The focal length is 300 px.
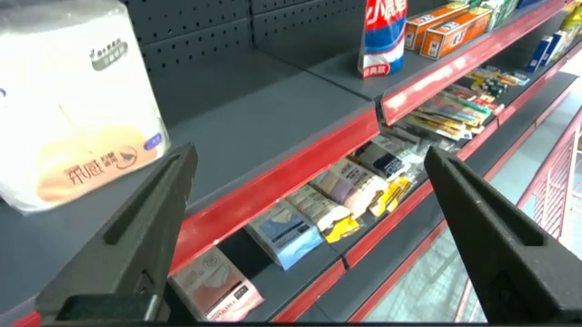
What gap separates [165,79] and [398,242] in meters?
1.021

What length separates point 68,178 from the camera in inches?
11.70

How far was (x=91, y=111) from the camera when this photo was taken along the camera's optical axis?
273mm

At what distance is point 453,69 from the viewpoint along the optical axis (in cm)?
52.9

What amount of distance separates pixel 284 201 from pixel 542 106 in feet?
6.312

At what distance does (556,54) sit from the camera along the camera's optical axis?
1.452 m

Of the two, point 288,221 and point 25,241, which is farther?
point 288,221

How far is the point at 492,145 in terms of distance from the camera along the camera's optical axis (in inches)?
60.50

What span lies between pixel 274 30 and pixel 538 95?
6.702 ft

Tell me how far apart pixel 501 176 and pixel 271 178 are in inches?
67.40

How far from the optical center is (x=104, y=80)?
264 millimetres

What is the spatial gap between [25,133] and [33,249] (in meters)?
0.108

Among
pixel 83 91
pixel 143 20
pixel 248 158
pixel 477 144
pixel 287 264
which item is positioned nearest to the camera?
pixel 83 91

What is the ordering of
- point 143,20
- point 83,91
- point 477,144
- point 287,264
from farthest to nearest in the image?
point 477,144 → point 287,264 → point 143,20 → point 83,91

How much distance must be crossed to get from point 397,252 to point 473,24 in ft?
2.752

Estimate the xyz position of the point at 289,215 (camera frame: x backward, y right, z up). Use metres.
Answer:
(-0.756, -0.001, -0.117)

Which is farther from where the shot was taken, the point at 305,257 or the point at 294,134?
the point at 305,257

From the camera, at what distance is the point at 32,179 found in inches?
11.07

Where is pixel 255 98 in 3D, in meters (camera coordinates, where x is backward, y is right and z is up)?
(-0.447, -0.051, 0.106)

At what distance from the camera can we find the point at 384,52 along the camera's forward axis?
0.451 meters

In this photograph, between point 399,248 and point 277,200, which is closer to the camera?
point 277,200

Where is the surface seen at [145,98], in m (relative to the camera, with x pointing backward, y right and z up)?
(-0.301, -0.146, 0.072)

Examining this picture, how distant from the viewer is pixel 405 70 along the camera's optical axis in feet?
1.603
